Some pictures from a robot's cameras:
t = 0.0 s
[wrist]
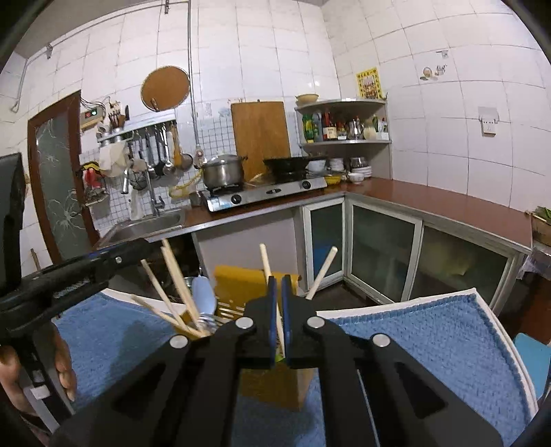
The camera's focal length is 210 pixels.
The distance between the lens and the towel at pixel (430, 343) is 9.4 inches.
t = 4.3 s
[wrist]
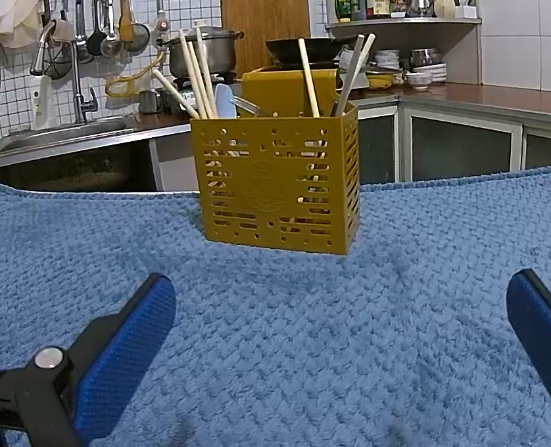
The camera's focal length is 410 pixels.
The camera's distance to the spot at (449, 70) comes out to 71.2 inches.
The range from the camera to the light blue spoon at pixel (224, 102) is 16.8 inches.
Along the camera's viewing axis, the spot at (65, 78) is 56.1 inches out.
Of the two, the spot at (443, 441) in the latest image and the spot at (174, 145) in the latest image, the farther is the spot at (174, 145) in the latest image.
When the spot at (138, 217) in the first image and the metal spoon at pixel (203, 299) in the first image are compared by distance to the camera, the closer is the metal spoon at pixel (203, 299) in the first image.
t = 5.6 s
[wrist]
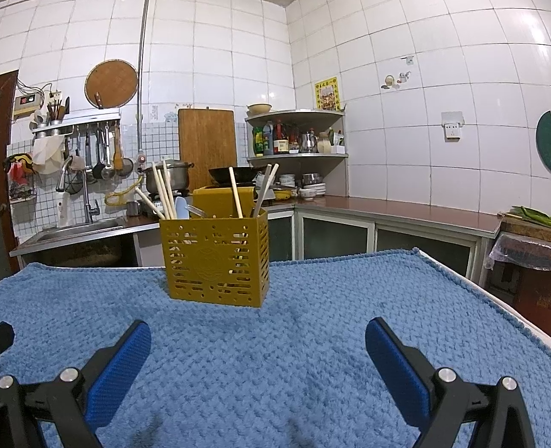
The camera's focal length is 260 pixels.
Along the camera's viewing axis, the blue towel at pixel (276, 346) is 10.6 inches out.
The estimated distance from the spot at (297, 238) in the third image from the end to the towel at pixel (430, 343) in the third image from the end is 41.5 inches.
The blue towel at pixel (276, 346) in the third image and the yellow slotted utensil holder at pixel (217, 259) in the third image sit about 6.0 inches from each other.
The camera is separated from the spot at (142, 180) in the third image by 60.0 inches.
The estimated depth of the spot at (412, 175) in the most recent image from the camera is 59.2 inches.
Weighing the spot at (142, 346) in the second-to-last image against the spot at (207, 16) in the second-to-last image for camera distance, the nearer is the spot at (142, 346) in the second-to-last image.
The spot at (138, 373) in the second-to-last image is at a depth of 3.7 inches.
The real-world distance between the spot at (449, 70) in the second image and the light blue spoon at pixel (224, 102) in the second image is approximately 70.2 inches.
